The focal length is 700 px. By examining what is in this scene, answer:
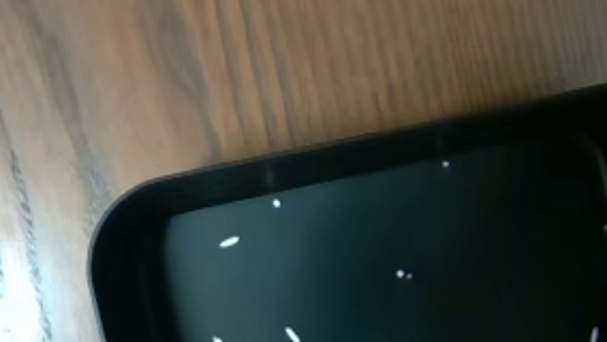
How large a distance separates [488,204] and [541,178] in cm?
2.1

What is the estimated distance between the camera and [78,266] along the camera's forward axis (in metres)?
0.23

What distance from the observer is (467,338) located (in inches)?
9.40

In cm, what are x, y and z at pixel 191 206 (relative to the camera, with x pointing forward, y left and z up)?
(22.5, 3.7, -1.2)

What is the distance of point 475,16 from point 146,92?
11.7 cm

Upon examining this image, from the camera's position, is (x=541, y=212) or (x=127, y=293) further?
(x=541, y=212)

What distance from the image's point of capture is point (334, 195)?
236 millimetres

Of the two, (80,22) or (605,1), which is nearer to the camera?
(80,22)

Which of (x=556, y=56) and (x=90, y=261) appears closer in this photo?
(x=90, y=261)

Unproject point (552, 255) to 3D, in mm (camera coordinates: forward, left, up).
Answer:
(245, -87, -30)

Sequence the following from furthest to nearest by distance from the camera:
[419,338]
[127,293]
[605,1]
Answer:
1. [605,1]
2. [419,338]
3. [127,293]

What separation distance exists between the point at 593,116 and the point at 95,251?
16.5cm

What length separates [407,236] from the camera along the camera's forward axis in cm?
23.9

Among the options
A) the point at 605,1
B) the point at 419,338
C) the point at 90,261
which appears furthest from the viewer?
the point at 605,1

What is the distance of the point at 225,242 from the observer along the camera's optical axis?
0.23 metres

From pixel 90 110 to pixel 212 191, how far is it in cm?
5.2

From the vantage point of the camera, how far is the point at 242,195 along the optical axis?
22.9 cm

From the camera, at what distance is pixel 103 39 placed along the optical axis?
0.23 metres

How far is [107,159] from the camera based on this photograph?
9.10 inches

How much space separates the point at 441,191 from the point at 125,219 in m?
0.11

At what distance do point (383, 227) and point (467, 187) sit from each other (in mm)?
32

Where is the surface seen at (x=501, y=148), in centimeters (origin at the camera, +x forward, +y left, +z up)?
(24.5, -6.8, 0.7)

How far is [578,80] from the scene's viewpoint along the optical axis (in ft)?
0.83
